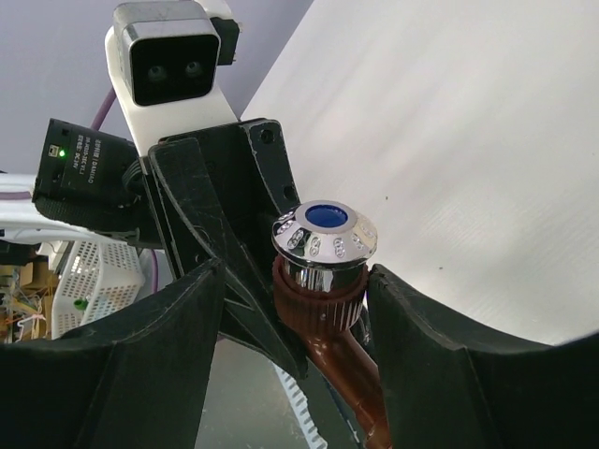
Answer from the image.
### Camera distance of the spot at pixel (193, 267)? Reply in plain English.
The picture puts the spot at pixel (193, 267) at a depth of 189 mm.

### does the spot at pixel (286, 435) sit closer to the lens than the spot at pixel (384, 325) does
no

### How far away does the spot at pixel (533, 253) sit from the point where this was shot? Reply in plain English.
The picture puts the spot at pixel (533, 253) at a depth of 307 mm.

